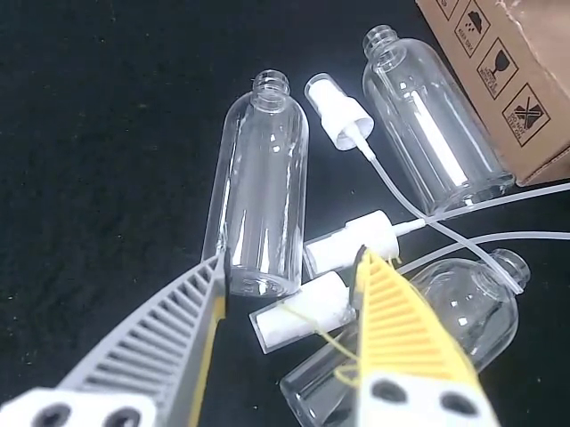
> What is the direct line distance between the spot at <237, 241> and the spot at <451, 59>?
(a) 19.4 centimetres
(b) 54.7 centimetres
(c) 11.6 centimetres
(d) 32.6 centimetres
a
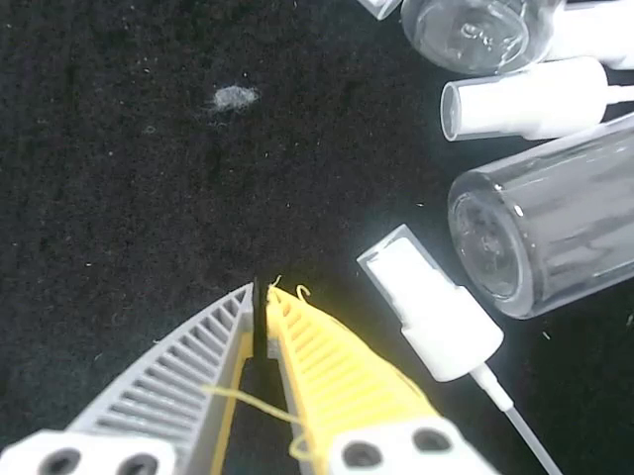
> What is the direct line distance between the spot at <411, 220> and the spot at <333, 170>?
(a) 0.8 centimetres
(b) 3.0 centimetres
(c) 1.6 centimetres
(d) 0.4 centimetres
b
